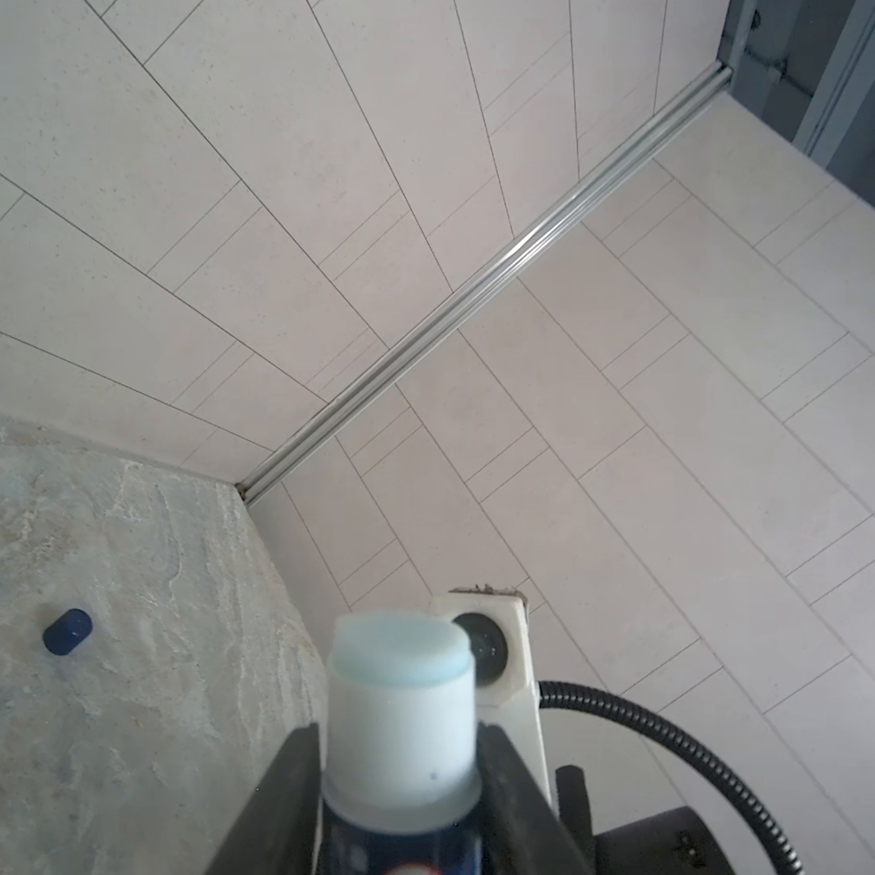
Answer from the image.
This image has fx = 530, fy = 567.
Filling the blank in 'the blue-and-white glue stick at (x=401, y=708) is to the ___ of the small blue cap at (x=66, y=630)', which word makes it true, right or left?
right

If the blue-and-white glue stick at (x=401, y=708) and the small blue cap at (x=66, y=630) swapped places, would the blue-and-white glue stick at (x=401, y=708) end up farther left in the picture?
yes

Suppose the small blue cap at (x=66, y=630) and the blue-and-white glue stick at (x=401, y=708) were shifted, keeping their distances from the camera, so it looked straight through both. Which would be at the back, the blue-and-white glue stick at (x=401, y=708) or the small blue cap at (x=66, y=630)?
the small blue cap

